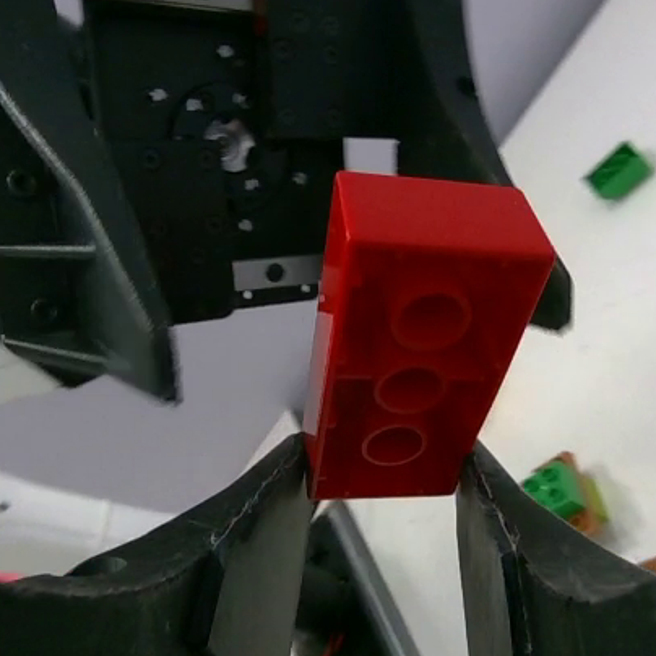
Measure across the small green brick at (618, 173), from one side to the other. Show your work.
Real size: about 3.6 cm
Edge pixels: (605, 160), (633, 189)
Size in the image = sqrt((633 - 605)^2 + (189 - 160)^2) = 40 px
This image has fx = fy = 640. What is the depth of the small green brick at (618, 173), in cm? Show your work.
Distance from the camera = focal length * real size / size in the image = 640 * 3.6 / 40 = 57.6 cm
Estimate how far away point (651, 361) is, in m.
0.46
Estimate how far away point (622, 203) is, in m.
0.55
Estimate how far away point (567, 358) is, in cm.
52.3
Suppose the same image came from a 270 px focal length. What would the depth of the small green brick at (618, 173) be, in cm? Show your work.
Distance from the camera = focal length * real size / size in the image = 270 * 3.6 / 40 = 24.3 cm
